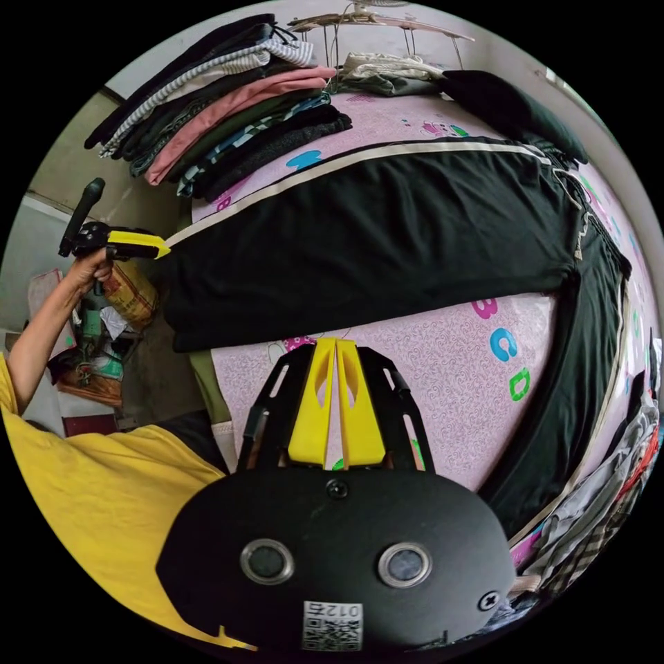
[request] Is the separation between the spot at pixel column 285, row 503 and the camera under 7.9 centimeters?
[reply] Yes.
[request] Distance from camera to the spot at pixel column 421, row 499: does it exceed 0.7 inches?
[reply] Yes.
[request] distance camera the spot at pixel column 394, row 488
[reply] I'd estimate 4.3 centimeters.
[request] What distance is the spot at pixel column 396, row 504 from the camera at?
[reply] Around 3.9 centimeters.
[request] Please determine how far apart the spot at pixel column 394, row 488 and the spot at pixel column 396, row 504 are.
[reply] roughly 0.5 centimeters
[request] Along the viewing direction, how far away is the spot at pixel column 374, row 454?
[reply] About 5.9 centimeters.
